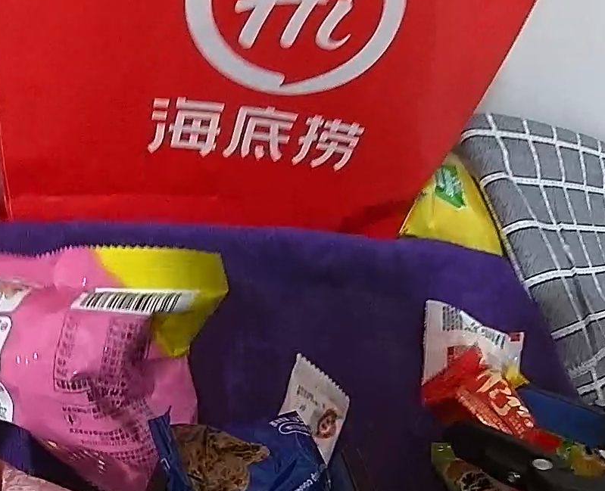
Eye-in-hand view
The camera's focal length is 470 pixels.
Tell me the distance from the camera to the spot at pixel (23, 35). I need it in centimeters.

13.5 centimeters

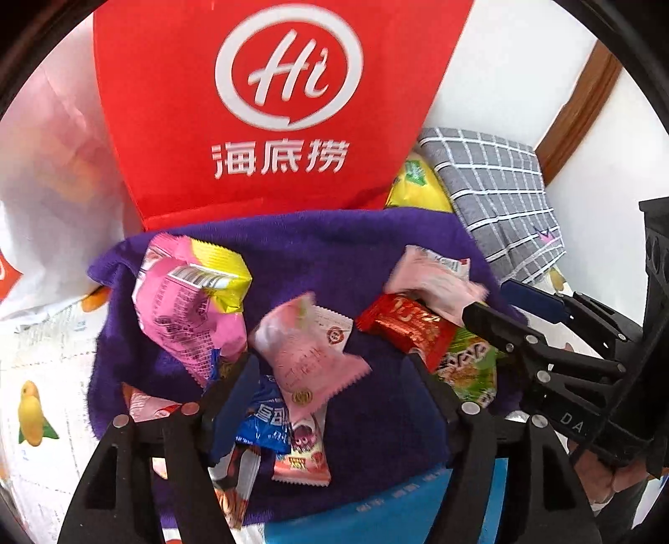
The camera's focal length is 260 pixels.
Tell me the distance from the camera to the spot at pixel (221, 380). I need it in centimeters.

8.9 centimeters

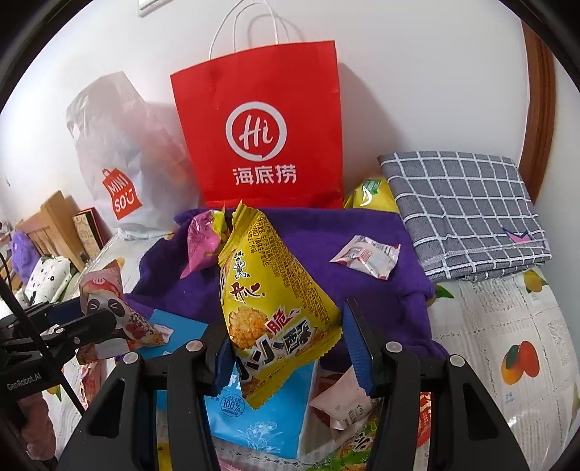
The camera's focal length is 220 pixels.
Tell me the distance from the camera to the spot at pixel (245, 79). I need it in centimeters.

21.4 centimeters

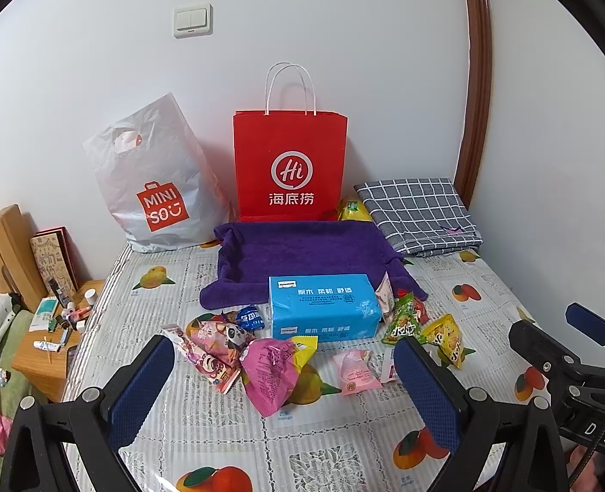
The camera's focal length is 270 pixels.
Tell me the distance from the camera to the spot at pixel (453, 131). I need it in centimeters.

66.4 centimeters

